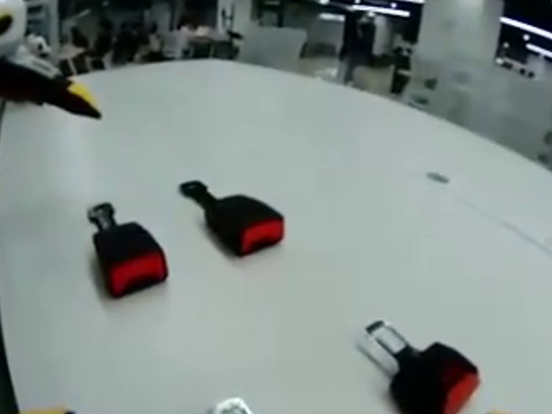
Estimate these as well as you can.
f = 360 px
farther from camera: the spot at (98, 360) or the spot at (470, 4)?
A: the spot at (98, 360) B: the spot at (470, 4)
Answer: B
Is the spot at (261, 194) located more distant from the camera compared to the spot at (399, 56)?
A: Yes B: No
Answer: B
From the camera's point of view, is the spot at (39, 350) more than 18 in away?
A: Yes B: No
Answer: B
